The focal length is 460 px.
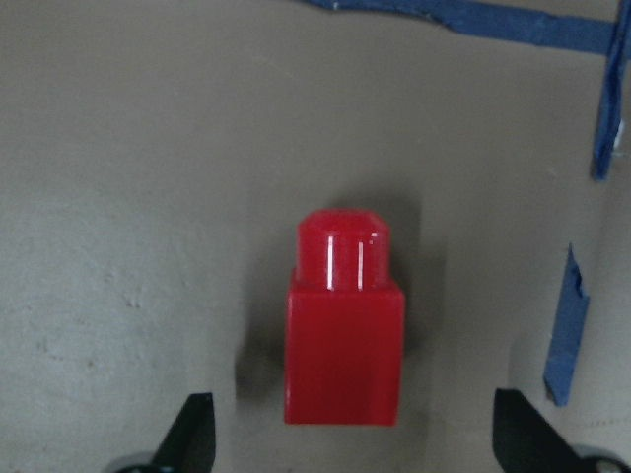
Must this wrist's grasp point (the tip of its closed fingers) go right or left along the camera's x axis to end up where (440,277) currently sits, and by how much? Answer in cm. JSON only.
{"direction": "right", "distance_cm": 2.9}

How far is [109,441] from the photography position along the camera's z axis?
159 millimetres

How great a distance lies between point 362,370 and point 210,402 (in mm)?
50

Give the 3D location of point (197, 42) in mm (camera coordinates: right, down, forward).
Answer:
(-37, -60, 141)

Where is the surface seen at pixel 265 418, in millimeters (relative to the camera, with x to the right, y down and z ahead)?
(-18, 63, 159)

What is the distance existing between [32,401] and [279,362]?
0.09m

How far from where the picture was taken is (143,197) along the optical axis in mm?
147

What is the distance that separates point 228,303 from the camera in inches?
6.01

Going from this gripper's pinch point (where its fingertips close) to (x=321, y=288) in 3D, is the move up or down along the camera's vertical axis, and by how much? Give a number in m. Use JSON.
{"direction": "up", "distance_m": 0.044}

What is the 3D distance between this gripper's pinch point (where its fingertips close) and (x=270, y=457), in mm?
35

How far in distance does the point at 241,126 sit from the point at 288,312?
0.201 feet

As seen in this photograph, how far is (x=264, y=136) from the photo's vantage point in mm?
145

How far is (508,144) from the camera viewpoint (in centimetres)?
14.6

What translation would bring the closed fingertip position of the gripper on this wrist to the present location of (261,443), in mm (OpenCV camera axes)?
(-31, 15, 0)

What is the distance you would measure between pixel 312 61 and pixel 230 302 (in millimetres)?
81

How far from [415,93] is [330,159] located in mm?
33

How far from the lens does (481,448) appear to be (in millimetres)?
162

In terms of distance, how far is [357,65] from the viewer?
142mm

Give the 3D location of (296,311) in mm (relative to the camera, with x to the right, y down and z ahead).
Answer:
(-6, 20, 122)

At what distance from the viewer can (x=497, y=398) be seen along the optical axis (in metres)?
0.14

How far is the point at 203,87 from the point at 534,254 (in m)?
0.12

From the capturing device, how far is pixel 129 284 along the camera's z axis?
0.496ft
